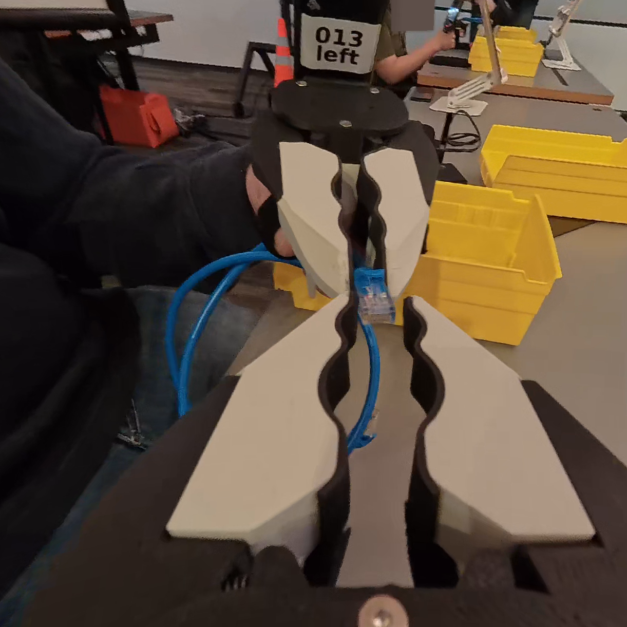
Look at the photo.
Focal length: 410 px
Out of the spot at (580,570) and the spot at (51,425), which one is the farther away?
(A) the spot at (580,570)
(B) the spot at (51,425)
B

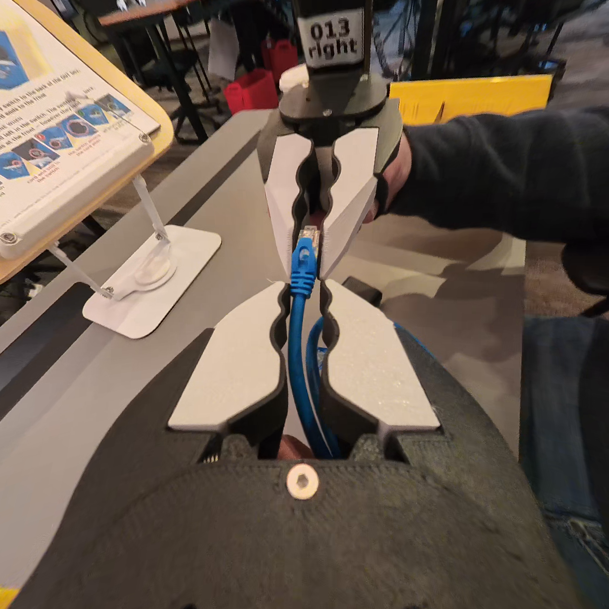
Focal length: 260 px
Out of the spot at (421,332) and the spot at (306,145), which one is the farther away?
(A) the spot at (306,145)
(B) the spot at (421,332)
B

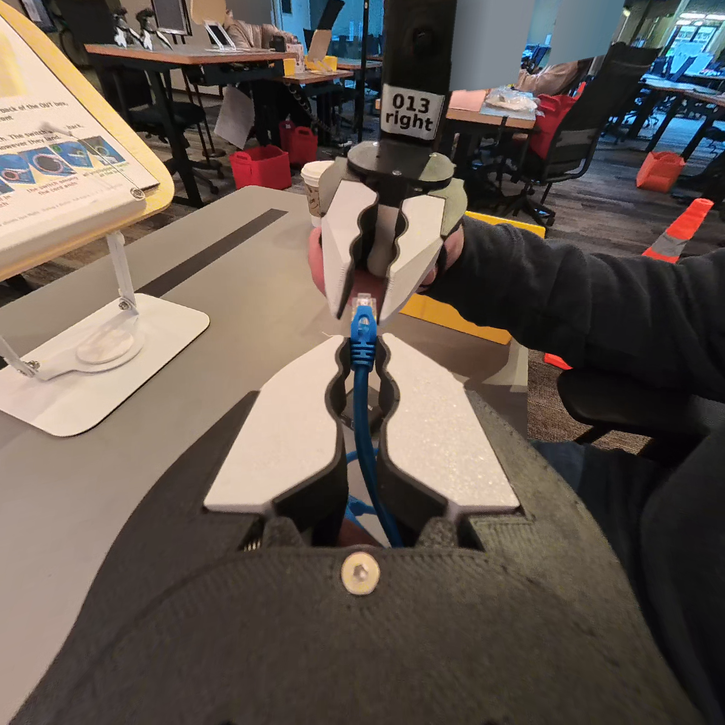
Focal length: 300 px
Out of the spot at (471,146) and the spot at (52,99), which one is the farther away?
(A) the spot at (52,99)
(B) the spot at (471,146)
B

